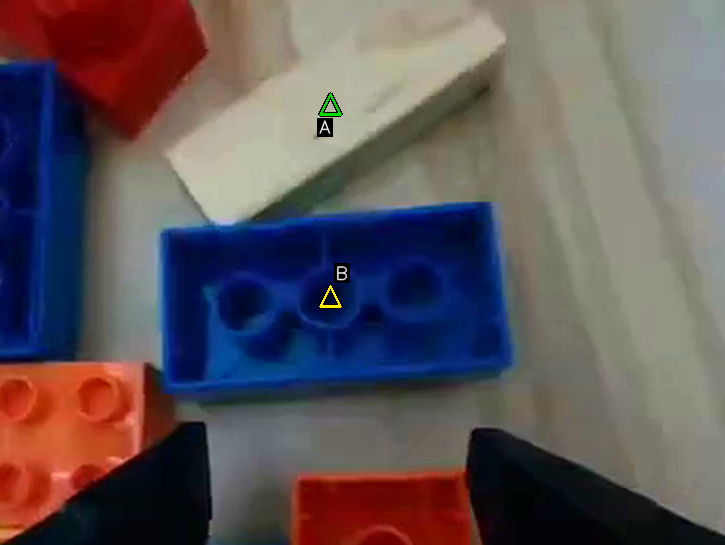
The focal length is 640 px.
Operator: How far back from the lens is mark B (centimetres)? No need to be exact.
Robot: 12
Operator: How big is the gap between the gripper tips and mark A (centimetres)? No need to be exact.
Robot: 7
